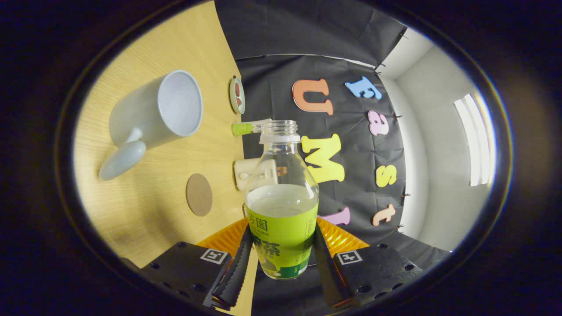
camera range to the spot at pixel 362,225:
85.2 cm
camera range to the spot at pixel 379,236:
81.8 cm
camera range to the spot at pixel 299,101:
83.7 cm
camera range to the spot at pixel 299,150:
84.9 cm
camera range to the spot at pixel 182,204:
22.1 cm
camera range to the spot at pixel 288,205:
9.1 cm
